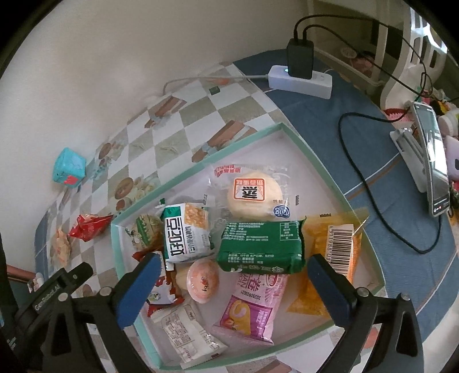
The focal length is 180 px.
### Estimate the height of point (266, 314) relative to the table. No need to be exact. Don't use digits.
four centimetres

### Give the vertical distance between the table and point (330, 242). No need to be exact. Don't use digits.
five centimetres

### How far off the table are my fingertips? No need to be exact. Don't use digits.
seven centimetres

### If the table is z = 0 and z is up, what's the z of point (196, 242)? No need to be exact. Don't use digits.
three centimetres

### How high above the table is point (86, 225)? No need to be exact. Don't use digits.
six centimetres

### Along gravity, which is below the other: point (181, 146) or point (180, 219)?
point (181, 146)

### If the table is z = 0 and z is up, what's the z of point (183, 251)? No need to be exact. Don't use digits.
four centimetres

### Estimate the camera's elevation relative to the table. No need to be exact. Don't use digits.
twenty centimetres

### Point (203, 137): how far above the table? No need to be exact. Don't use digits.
zero centimetres

